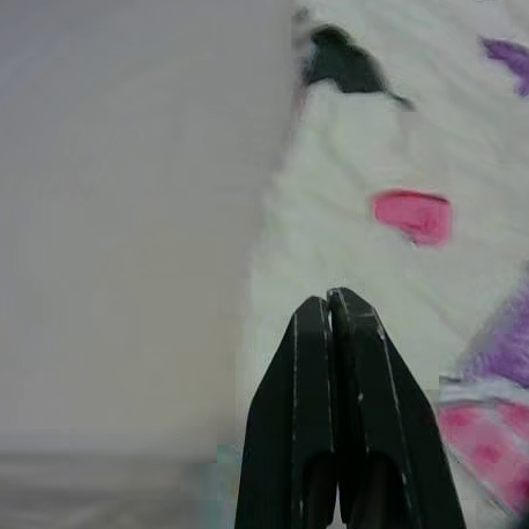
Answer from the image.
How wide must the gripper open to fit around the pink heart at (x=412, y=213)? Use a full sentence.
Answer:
The pink heart at (x=412, y=213) has a width of 6.7 centimetres.
